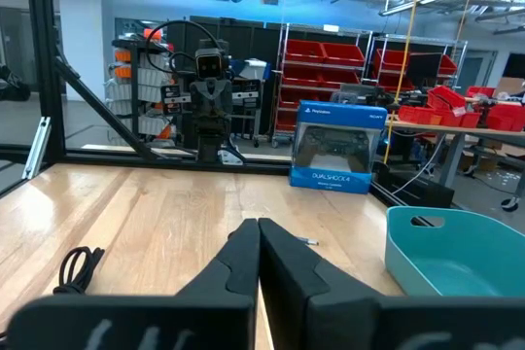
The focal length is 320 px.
Q: What is the fingertip distance to the teal bin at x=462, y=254?
A: roughly 448 millimeters
